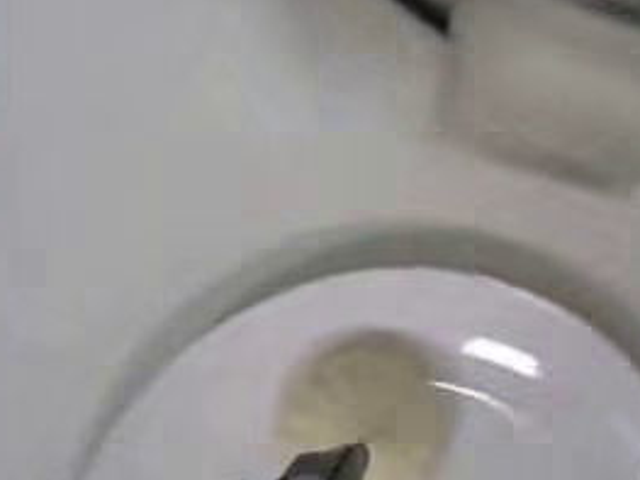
Prompt: Find the depth of the plate near (536, 332). Report lengths in cm. Answer in a sentence.
Response: The depth is 37.9 cm.

Prompt: What depth does the camera see pixel (470, 317) at in cm? Answer in a sentence.
Response: That's 38.3 cm.

Prompt: Tell me the distance from the viewpoint to pixel (631, 96). Report lengths in cm. Answer in a sentence.
Response: It's 20.9 cm away.

